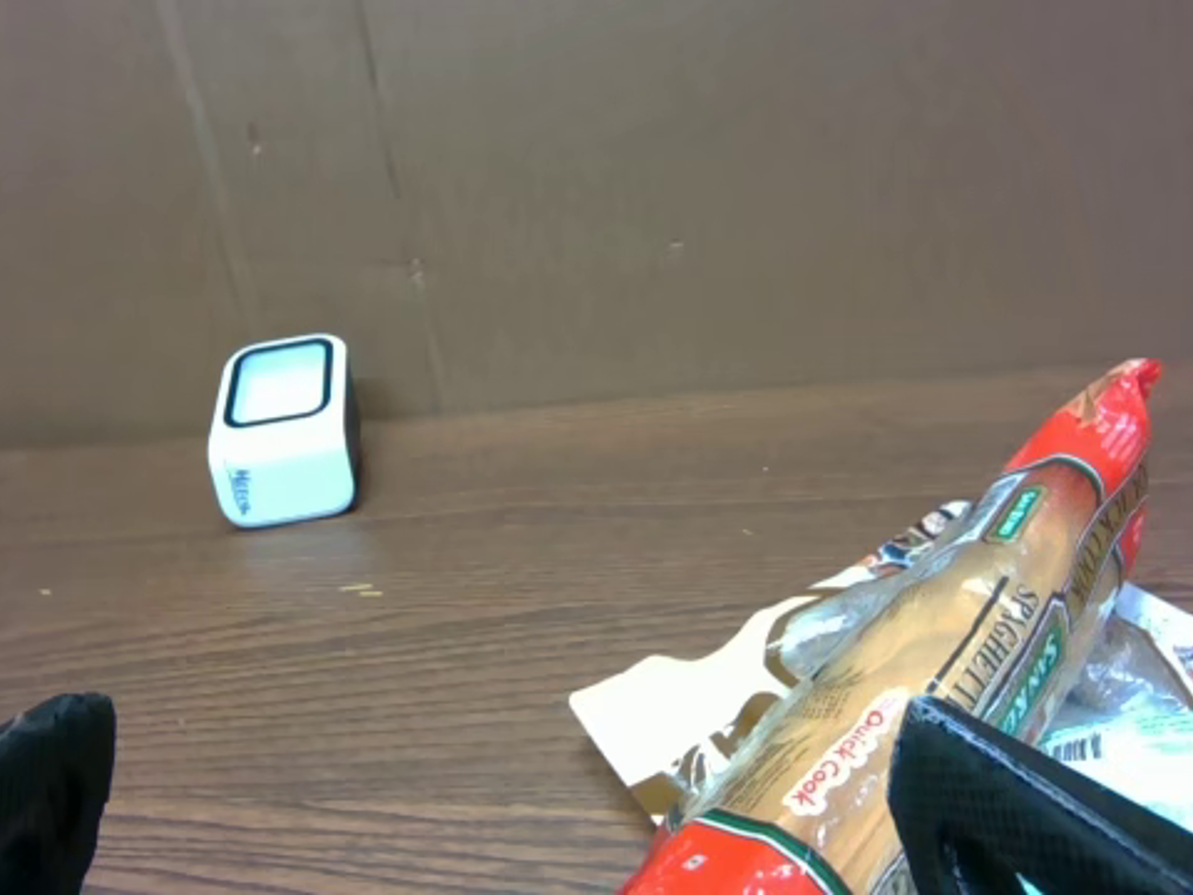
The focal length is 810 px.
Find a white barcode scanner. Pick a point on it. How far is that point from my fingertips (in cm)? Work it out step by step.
Where the fingertips would meet: at (495, 740), depth: about 9.5 cm
White barcode scanner: at (287, 418), depth: about 53.2 cm
Forward = object depth - fingertip depth = 53.2 - 9.5 = 43.7 cm
Right of the fingertips: about -13.8 cm
Down from the fingertips: about -5.2 cm
Straight-line distance = sqrt(forward^2 + right^2 + down^2) = sqrt(43.7^2 + (-13.8)^2 + (-5.2)^2) = 46.1 cm
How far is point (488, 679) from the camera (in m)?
0.375
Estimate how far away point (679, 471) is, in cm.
52.3
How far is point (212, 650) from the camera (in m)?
0.426
